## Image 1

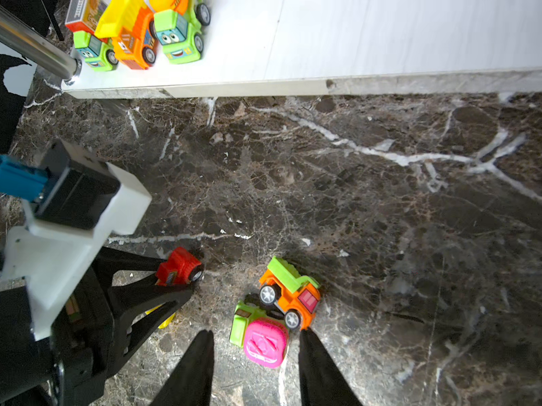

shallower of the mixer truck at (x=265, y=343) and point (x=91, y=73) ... mixer truck at (x=265, y=343)
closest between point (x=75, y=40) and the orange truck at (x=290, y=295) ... orange truck at (x=290, y=295)
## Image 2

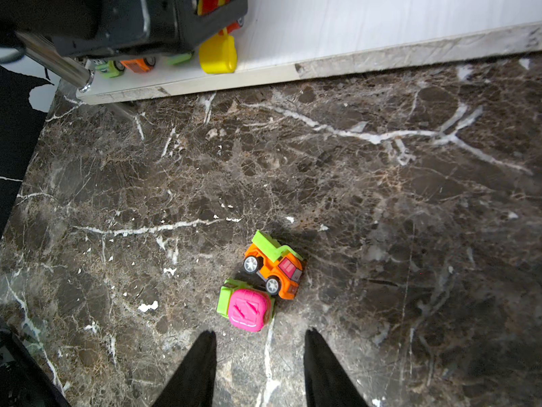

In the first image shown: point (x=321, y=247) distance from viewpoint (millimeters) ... 186
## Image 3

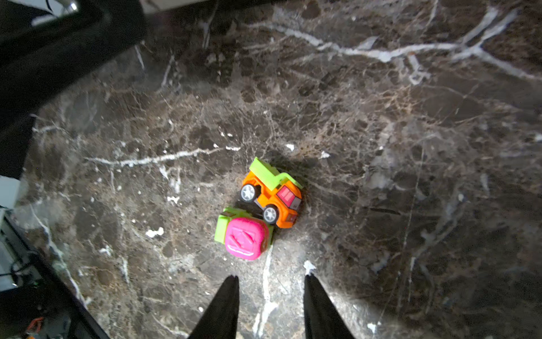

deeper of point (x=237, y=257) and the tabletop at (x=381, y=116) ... point (x=237, y=257)
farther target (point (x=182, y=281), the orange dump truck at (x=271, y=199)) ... point (x=182, y=281)
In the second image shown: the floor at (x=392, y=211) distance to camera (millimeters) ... 173
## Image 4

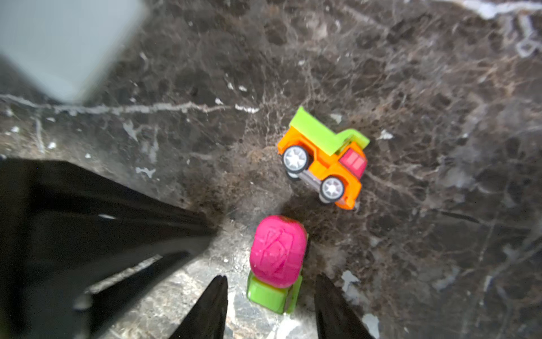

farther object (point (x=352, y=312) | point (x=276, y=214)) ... point (x=276, y=214)
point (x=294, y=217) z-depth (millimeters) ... 120
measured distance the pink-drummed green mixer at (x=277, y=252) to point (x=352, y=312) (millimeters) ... 34
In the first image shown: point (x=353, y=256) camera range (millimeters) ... 177
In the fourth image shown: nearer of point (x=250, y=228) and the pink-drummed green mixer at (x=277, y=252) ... pink-drummed green mixer at (x=277, y=252)
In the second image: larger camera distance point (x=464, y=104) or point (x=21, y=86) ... point (x=21, y=86)
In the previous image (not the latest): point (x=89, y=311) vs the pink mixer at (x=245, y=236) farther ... point (x=89, y=311)
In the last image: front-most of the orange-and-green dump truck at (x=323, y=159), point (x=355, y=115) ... orange-and-green dump truck at (x=323, y=159)
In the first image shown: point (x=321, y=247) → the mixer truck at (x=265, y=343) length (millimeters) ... 77
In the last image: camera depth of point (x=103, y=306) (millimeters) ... 87
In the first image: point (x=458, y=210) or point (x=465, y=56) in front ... point (x=465, y=56)
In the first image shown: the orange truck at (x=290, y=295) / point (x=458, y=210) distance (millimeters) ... 124
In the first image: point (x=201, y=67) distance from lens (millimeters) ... 176
